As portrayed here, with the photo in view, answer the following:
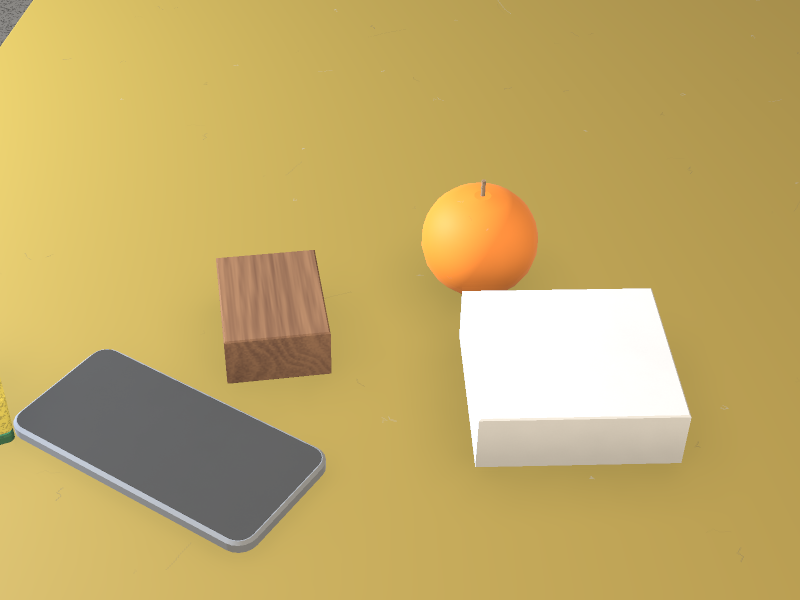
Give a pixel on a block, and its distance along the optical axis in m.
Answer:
(273,316), 0.700 m

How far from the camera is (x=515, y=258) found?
28.75 inches

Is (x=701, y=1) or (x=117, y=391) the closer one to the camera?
(x=117, y=391)

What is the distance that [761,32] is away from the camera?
3.371ft

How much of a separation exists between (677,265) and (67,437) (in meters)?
0.374

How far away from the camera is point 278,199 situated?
0.838 metres

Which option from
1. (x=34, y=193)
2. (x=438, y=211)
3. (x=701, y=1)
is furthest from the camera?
(x=701, y=1)

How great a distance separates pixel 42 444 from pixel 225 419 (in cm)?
9.2

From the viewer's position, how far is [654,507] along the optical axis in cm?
63.9

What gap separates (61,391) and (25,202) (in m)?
0.194

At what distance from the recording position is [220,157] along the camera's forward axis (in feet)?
2.870

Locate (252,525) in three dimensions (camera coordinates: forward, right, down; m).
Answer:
(0.615, -0.070, 0.107)

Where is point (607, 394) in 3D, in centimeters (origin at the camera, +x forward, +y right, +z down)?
(65.1, 10.4, 4.7)

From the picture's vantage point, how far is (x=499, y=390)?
65.2cm

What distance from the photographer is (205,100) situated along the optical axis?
93.2 cm

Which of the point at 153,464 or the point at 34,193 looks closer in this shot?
the point at 153,464

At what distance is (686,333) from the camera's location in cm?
74.2

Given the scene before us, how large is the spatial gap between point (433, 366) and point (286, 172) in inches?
8.34
